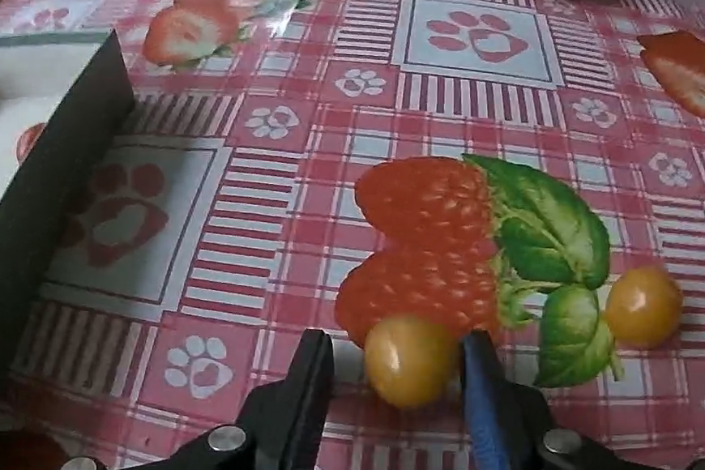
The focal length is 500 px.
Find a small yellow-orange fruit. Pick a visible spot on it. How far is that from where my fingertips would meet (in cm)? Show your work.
Where the fingertips would meet: at (396, 347), depth ≈ 13.1 cm
Small yellow-orange fruit: at (411, 361), depth ≈ 11.2 cm
Forward = object depth - fingertip depth = 11.2 - 13.1 = -1.9 cm
Right of the fingertips ≈ 0.3 cm
Down from the fingertips ≈ -0.2 cm
Distance = sqrt(forward^2 + right^2 + down^2) = sqrt((-1.9)^2 + 0.3^2 + (-0.2)^2) = 1.9 cm
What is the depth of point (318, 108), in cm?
18.7
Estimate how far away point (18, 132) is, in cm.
16.8
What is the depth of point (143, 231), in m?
0.15
